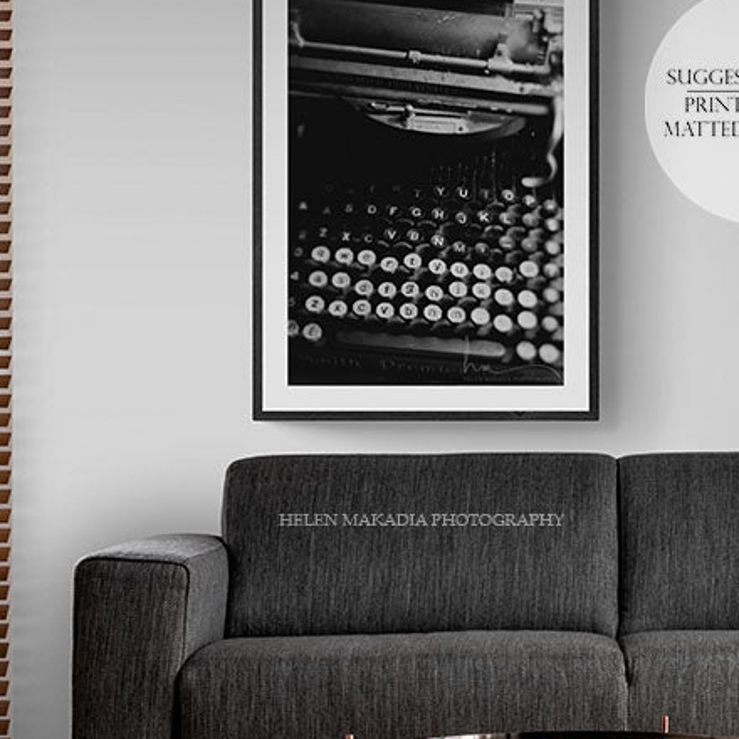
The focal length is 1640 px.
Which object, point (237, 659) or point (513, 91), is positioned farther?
point (513, 91)

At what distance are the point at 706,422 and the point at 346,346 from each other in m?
0.90

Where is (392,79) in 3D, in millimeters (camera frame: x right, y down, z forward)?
(55, -710, 4061)

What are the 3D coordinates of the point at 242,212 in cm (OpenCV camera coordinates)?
(-31, -39, 407)

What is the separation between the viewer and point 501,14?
13.4 feet

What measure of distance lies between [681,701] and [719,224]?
1.41m

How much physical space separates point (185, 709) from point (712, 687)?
99cm

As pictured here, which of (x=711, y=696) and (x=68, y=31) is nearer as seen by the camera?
(x=711, y=696)

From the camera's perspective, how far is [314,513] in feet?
12.1

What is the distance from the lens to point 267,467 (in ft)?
12.3

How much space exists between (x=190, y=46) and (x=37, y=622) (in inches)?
58.1

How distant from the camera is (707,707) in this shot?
305 centimetres

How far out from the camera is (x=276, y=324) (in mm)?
4026

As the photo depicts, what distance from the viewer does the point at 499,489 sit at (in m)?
3.68

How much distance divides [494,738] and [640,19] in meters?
2.19

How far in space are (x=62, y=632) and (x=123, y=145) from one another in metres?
1.22

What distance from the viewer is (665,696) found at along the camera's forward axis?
3066 millimetres

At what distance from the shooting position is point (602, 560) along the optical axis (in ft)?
11.9

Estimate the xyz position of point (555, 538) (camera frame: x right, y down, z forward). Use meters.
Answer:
(0.41, 0.37, 3.63)

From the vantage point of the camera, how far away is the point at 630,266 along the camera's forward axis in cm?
405
